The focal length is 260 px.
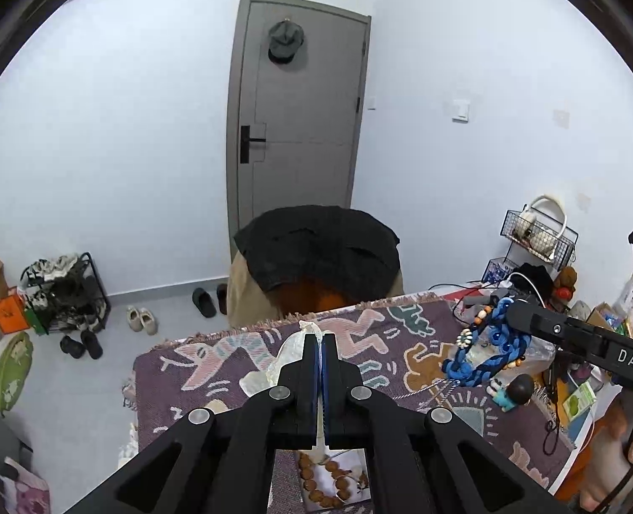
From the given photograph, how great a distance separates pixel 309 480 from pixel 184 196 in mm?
1558

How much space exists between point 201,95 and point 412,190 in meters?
1.291

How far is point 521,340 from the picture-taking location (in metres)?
0.121

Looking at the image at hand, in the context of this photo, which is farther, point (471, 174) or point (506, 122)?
point (471, 174)

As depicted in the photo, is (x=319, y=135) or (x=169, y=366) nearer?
(x=169, y=366)

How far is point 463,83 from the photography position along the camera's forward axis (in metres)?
0.823

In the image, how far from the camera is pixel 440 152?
3.486ft

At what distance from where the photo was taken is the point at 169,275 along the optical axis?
160.1 centimetres

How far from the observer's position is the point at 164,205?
54.01 inches

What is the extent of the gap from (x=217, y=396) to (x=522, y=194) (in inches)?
43.54

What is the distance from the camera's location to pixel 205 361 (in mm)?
436

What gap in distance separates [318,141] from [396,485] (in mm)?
1743

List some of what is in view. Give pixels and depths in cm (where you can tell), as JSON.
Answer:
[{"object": "thin silvery chain", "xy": [424, 388]}, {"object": "pale translucent organza pouch", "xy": [288, 352]}, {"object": "small flower charm", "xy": [464, 338], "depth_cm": 14.1}]

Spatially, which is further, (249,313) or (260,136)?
(260,136)

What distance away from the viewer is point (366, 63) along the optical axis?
4.532 ft

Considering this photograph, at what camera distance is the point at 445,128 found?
1.002 metres

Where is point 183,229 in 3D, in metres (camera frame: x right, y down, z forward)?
(-0.849, -0.184, 1.503)

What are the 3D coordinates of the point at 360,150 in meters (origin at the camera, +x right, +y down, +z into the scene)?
(0.302, -0.737, 1.662)
